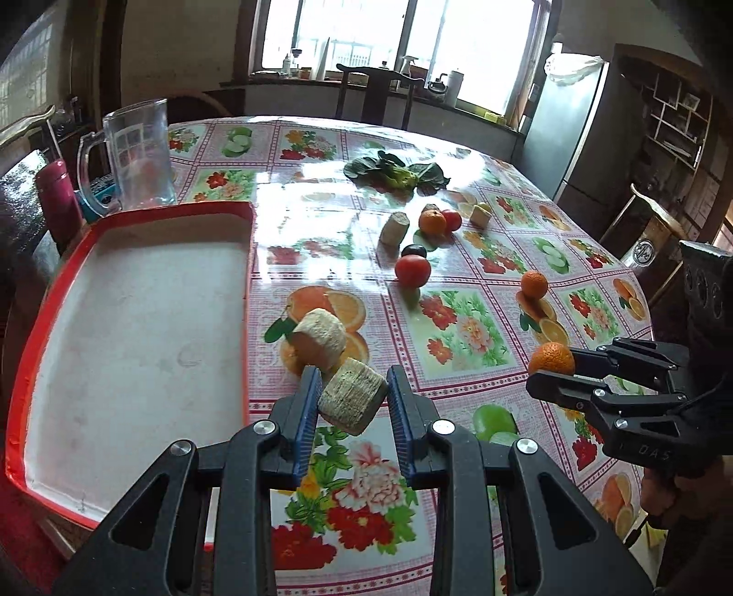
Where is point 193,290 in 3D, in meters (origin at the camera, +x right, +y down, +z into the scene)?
(-0.138, -0.009, 0.218)

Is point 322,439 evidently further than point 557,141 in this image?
No

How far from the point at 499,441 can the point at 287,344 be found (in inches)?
6.95

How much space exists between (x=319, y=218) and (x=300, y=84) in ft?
4.629

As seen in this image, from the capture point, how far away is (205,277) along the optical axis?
0.231 metres

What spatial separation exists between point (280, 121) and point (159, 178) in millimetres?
285

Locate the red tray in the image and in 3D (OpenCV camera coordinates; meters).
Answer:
[242,293], at (-0.092, -0.007, 0.226)

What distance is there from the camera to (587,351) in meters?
0.141

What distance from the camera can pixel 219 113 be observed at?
122.5cm

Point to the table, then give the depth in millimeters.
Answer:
[458, 321], 248 millimeters

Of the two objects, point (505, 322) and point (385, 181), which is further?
point (385, 181)

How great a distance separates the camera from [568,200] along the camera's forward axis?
3.704ft

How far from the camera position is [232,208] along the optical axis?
10.76 inches

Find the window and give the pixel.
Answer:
[393, 41]

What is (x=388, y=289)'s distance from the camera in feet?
0.855

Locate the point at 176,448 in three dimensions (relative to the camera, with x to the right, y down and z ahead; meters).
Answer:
(-0.052, 0.044, 0.064)

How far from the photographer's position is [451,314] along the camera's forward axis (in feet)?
0.829

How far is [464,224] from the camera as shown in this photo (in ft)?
1.268

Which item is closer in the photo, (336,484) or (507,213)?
(336,484)

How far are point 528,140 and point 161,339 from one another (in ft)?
6.709
